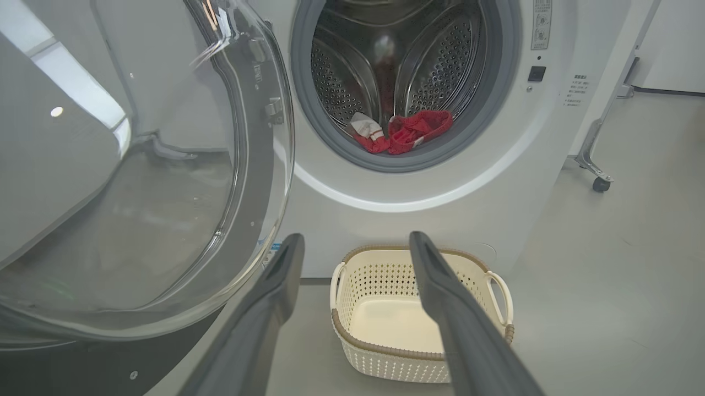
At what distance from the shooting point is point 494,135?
0.437 meters

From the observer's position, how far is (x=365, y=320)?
0.546 meters

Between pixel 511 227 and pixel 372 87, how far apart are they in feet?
1.540

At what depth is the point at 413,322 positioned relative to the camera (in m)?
0.555

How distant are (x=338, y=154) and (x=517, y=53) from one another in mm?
300

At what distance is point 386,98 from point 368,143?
0.940ft

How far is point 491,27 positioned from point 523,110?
130 millimetres

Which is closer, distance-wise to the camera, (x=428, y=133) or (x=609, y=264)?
(x=428, y=133)

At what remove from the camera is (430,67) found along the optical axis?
25.65 inches

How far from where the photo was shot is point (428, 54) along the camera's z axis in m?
0.638

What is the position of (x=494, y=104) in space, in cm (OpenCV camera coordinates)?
(21.7, -16.1, 40.7)

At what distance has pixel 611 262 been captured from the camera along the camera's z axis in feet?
2.703

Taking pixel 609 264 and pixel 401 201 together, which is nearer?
pixel 401 201

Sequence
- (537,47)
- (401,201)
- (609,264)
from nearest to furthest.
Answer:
(537,47)
(401,201)
(609,264)

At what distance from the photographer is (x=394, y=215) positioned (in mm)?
532

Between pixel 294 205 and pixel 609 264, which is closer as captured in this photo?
pixel 294 205

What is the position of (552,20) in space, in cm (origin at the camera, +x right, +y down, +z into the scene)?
(26.2, -25.0, 33.9)

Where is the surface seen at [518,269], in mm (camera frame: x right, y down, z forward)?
(453, 164, 730)

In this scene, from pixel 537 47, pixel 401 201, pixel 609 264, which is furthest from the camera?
pixel 609 264

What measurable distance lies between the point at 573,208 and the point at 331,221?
3.411 ft

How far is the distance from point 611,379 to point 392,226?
557 mm

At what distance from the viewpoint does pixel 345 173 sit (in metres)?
0.489

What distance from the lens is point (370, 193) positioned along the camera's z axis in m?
0.507
